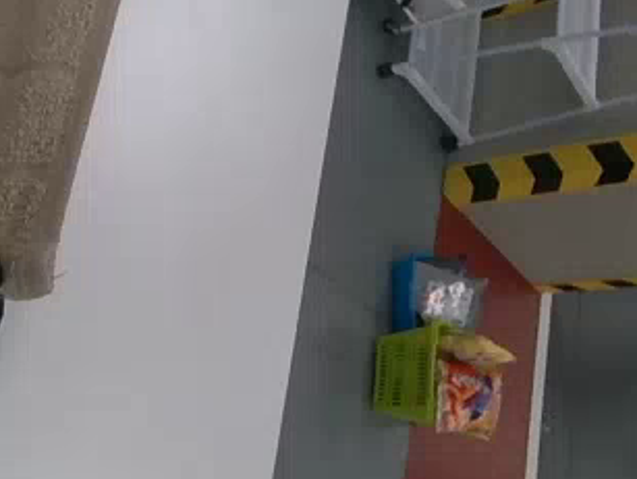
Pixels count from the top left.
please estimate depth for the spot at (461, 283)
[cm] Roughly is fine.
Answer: It's about 225 centimetres away.
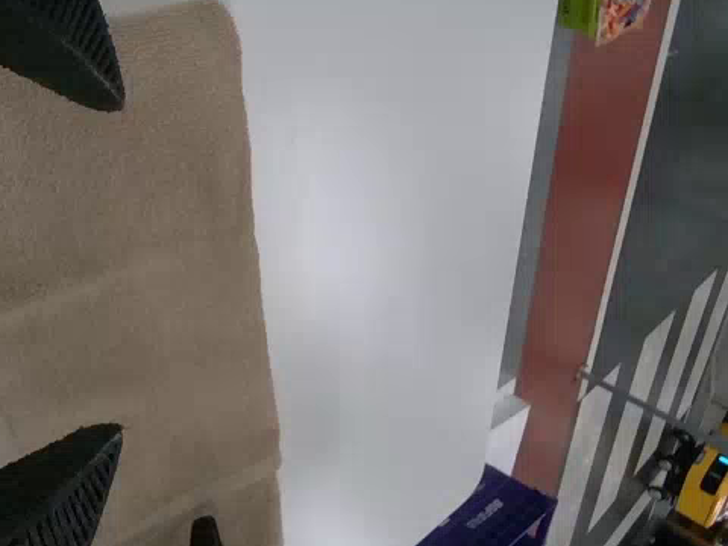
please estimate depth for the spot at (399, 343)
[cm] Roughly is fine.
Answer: It's about 57 centimetres away.
